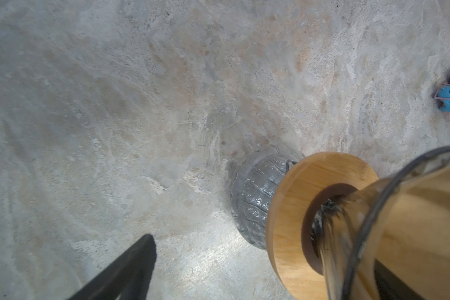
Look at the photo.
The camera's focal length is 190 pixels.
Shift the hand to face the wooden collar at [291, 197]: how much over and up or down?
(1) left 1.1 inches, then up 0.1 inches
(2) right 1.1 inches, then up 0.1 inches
2
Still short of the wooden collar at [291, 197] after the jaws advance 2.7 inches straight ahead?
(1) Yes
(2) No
2
